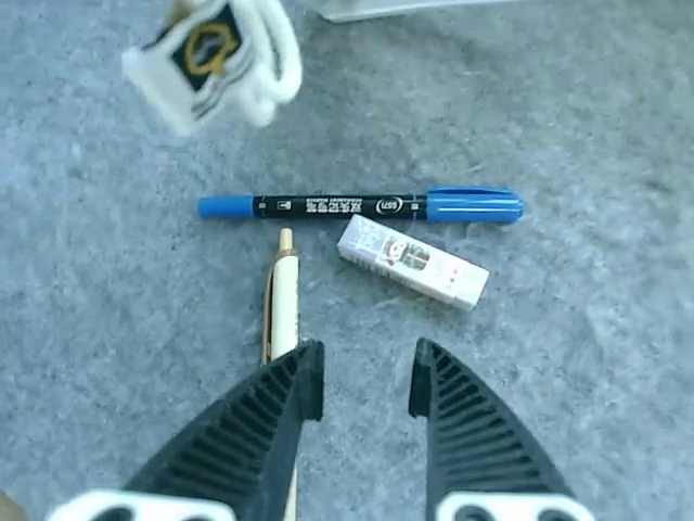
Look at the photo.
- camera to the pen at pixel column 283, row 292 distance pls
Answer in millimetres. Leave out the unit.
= 204
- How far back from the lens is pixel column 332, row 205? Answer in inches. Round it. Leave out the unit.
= 8
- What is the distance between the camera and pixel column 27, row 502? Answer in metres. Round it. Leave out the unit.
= 0.19
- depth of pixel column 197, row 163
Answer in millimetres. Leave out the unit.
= 233
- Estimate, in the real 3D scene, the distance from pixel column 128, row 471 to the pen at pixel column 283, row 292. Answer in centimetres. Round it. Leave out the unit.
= 9
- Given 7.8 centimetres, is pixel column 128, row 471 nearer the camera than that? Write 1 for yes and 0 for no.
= 0
